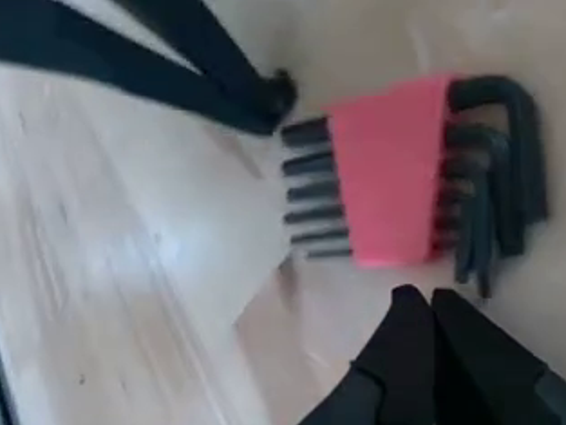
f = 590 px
Prompt: So how far away from us is point (x=490, y=132) in this picture?
1) 0.059 meters
2) 0.107 meters
Response: 2

Prompt: So how far away from us is point (x=434, y=302) in this picture?
1) 0.202 meters
2) 0.096 meters
3) 0.046 meters
Response: 2

Prompt: So how far away from us is point (x=528, y=214) in this picture?
1) 0.038 meters
2) 0.102 meters
3) 0.062 meters
Response: 2

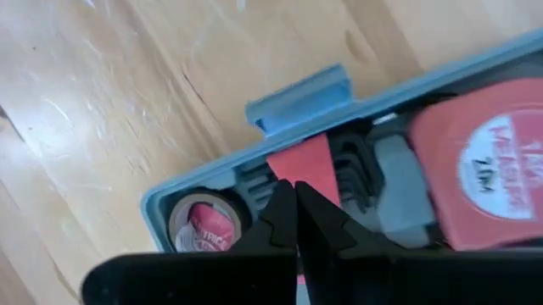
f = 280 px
Prompt: So how far away from us is point (x=416, y=199) in this picture?
1) 0.181 meters
2) 0.116 meters
3) 0.074 meters
Response: 2

Prompt: So how far away from us is point (x=435, y=71) in this picture?
1) 0.056 meters
2) 0.120 meters
Response: 2

Prompt: So how far away from us is point (x=189, y=166) in this picture?
1) 0.167 meters
2) 0.021 meters
3) 0.042 meters
4) 0.084 meters
Response: 1

